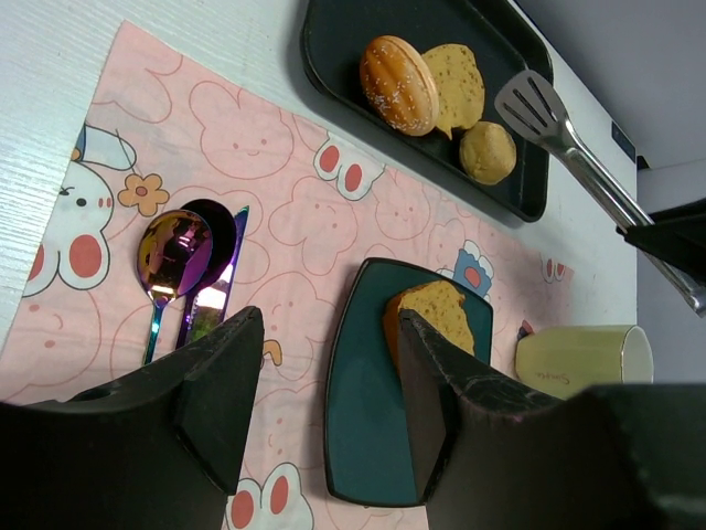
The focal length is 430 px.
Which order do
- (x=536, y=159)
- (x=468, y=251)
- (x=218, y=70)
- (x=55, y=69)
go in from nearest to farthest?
(x=55, y=69) < (x=218, y=70) < (x=468, y=251) < (x=536, y=159)

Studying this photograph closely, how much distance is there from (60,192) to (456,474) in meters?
0.240

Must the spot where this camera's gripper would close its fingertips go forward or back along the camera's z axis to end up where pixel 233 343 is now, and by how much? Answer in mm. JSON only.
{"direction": "back", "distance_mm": 41}

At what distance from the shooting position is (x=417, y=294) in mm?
335

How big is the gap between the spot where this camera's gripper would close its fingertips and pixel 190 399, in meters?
0.073

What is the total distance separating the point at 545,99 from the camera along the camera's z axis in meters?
0.351

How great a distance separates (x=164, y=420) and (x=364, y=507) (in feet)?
1.007

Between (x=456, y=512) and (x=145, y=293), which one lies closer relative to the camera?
(x=456, y=512)

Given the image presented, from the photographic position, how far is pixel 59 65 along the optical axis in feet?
0.755

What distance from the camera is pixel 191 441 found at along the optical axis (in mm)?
80

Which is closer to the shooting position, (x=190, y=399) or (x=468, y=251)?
(x=190, y=399)

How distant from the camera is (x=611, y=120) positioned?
724mm

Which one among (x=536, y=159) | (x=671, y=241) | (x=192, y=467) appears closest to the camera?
(x=192, y=467)

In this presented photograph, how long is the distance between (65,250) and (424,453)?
21.5 centimetres

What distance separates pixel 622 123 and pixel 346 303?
0.696 m

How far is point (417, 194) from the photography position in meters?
0.396

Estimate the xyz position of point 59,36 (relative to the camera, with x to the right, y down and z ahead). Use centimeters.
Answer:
(-15.4, -12.5, 23.1)

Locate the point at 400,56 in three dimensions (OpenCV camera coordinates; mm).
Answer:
(43, -162, 329)

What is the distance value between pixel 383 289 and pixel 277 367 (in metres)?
0.100

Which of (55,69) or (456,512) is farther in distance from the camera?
(55,69)

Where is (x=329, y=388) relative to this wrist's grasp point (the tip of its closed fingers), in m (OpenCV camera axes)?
(-0.005, 0.065, 0.148)

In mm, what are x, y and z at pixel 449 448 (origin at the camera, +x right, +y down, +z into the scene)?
(18, 30, 73)

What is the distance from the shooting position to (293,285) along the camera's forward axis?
12.02 inches

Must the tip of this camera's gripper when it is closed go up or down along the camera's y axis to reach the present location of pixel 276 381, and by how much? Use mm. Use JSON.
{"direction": "down", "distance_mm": 58}

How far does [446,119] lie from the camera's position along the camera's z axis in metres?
0.397

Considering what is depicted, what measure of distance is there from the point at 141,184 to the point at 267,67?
129 millimetres

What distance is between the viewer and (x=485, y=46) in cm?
49.4
